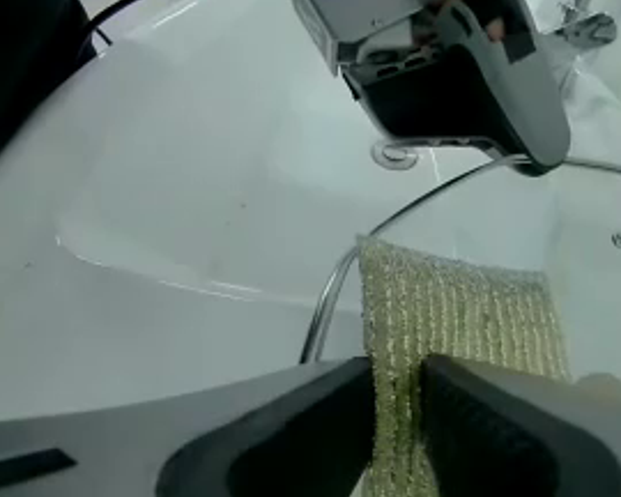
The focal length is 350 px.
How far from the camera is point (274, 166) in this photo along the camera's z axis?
1.329 feet

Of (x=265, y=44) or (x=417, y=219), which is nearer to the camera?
(x=417, y=219)

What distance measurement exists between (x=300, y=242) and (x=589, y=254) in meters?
0.263

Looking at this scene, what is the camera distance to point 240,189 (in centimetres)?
37.1

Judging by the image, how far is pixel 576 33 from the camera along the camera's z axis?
20.9 centimetres

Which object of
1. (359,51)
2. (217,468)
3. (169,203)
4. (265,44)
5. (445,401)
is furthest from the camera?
(265,44)

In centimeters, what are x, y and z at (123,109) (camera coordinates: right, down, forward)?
(-16.8, -11.3, 28.2)

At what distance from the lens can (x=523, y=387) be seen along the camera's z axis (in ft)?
0.257

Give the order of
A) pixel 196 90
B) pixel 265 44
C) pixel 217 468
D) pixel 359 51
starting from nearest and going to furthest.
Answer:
pixel 217 468 < pixel 359 51 < pixel 196 90 < pixel 265 44

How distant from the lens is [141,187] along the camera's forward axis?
0.927 ft

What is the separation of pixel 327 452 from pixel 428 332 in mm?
52

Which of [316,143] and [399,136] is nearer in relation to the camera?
[399,136]

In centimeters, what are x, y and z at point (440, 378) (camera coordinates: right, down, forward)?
(3.7, 4.0, 9.8)

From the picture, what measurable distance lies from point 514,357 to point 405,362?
0.041 meters

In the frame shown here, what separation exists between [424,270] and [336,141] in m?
0.366

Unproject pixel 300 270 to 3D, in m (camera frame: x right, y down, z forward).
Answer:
(-0.010, 0.021, 0.335)

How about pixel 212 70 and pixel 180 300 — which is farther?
pixel 212 70

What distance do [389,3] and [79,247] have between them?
0.772 feet

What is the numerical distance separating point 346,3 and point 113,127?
0.723 ft

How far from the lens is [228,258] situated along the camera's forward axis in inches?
13.05

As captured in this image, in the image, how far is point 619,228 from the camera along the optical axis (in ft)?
0.686

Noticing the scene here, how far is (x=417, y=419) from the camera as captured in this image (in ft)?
0.381

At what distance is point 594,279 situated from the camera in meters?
0.195
